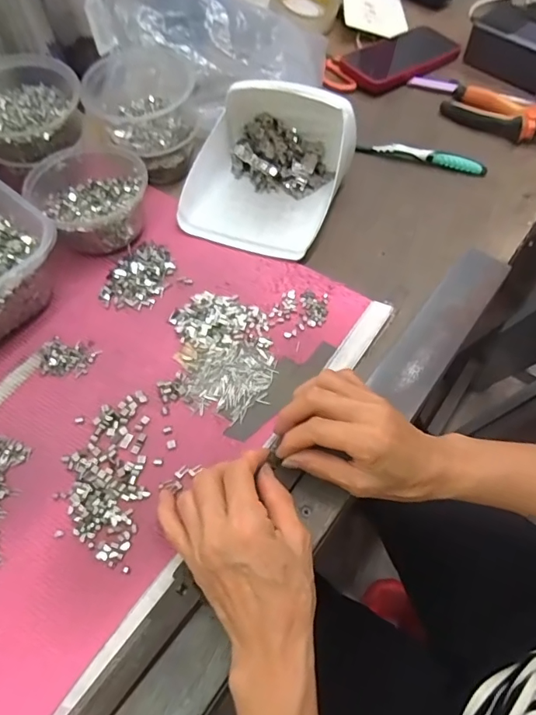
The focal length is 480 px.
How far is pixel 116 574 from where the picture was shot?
33.8 cm

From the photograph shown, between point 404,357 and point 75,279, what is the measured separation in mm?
328

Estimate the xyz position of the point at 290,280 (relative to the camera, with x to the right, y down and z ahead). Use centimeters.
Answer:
(2.3, -7.5, 47.9)

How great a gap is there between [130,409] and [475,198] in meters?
0.441

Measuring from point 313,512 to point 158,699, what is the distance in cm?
16.3

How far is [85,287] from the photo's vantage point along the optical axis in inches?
19.05

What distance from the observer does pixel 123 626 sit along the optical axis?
0.317 m

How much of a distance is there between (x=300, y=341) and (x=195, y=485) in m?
0.171

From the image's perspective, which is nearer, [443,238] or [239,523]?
[239,523]

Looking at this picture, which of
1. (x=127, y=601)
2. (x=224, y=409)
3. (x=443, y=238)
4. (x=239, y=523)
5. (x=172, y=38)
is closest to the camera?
(x=239, y=523)

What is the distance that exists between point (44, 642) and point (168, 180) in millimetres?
470

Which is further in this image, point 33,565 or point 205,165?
point 205,165

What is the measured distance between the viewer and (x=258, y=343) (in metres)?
0.438

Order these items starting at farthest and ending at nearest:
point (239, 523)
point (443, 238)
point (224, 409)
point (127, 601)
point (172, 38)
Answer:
point (172, 38) > point (443, 238) > point (224, 409) > point (127, 601) > point (239, 523)

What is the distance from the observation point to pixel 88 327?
457 millimetres

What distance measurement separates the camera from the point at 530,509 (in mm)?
351

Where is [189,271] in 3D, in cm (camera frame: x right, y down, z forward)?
(-7.8, -8.4, 48.8)

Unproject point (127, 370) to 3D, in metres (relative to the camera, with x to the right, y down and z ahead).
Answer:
(-0.123, 0.012, 0.429)

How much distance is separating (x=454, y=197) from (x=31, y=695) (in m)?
0.597

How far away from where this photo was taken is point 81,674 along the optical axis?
305 millimetres

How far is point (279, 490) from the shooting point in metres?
0.337

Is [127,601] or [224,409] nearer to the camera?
[127,601]

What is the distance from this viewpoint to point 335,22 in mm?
739
